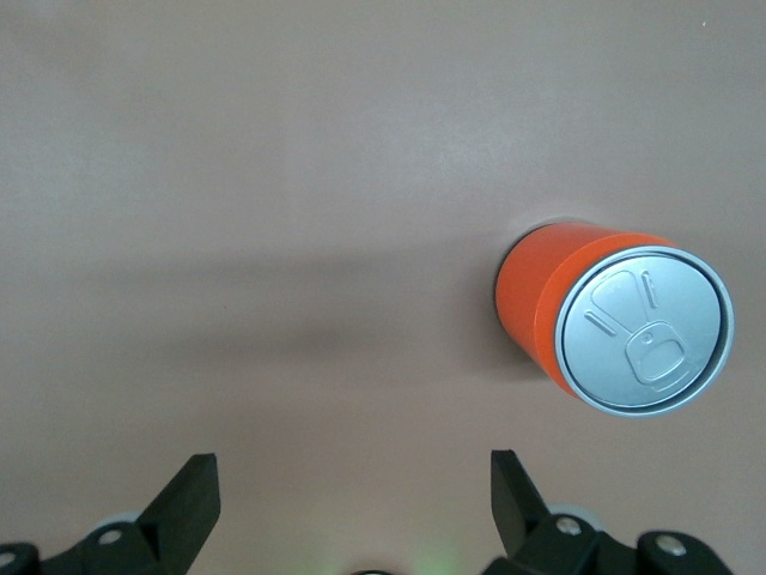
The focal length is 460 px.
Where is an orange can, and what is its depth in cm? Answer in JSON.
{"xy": [624, 316], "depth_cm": 42.2}
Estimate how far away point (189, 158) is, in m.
0.58
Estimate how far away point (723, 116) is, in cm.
56.8
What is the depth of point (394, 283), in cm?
61.2
